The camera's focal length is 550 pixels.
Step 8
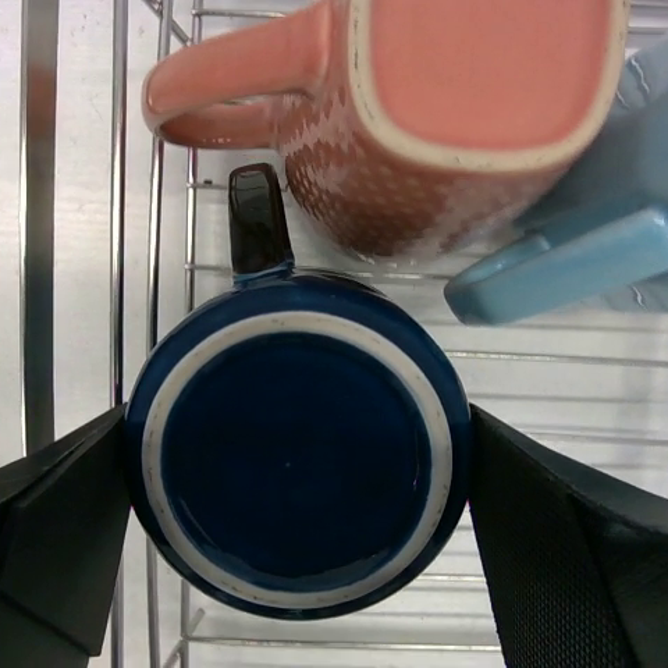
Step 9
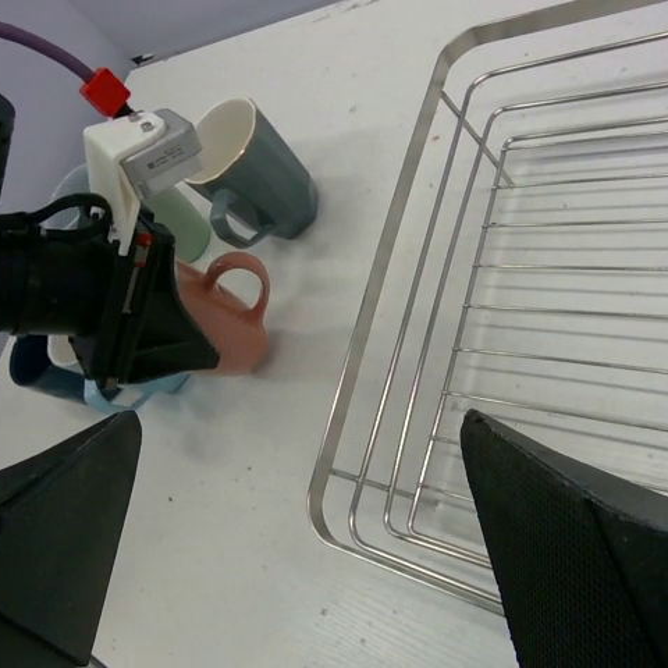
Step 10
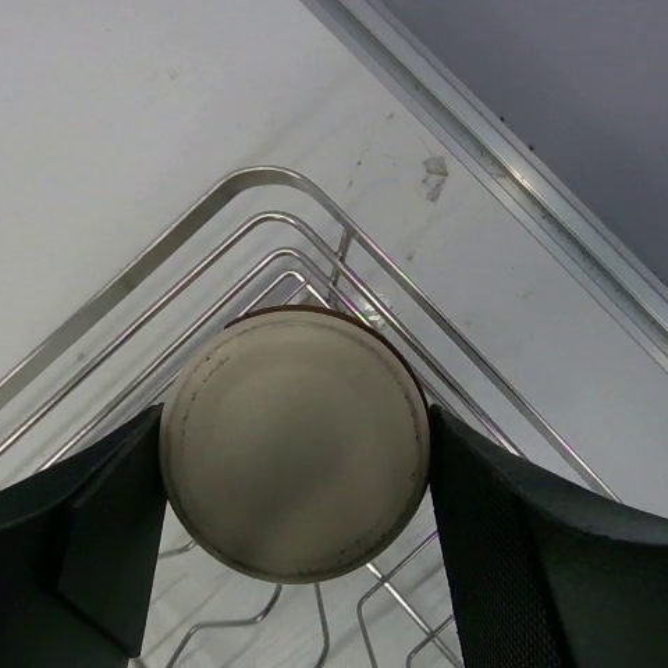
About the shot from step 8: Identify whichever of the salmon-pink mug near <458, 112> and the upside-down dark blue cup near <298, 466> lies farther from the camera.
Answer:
the upside-down dark blue cup
